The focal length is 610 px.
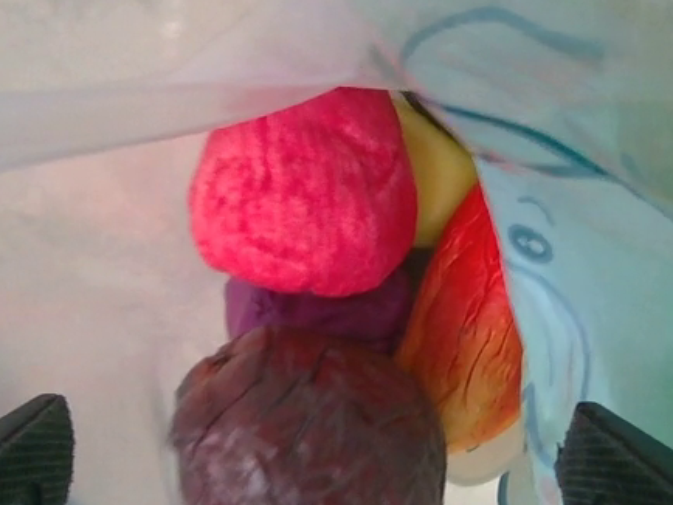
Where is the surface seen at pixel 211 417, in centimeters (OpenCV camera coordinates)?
(-3.3, 4.3, 16.2)

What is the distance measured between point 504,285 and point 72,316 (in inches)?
11.01

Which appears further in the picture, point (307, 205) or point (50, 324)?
point (50, 324)

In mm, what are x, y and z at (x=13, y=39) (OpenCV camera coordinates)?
(-203, -134, 368)

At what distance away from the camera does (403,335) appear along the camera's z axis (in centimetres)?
20.6

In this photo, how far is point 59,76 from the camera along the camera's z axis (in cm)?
35.1

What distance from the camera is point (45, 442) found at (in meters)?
0.085

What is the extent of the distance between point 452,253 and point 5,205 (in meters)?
0.317

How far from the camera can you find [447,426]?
0.197m

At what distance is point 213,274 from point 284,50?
11.7 centimetres

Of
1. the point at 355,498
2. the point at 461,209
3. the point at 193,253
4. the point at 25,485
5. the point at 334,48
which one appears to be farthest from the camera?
the point at 193,253

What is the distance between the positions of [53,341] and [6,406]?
0.246ft

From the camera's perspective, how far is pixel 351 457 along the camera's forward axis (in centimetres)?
15.4

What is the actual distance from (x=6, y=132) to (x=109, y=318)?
142mm

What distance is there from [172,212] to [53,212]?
0.098m

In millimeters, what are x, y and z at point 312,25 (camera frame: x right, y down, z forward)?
(-11, -102, 270)

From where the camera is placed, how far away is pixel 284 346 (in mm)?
174

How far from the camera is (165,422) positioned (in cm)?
33.9

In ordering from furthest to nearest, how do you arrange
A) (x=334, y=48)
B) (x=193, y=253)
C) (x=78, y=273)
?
(x=78, y=273) → (x=193, y=253) → (x=334, y=48)

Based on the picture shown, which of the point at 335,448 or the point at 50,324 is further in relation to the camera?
the point at 50,324

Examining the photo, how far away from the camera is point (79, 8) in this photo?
33.8cm

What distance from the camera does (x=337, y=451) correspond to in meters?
0.154

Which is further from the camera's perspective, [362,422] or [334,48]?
[334,48]
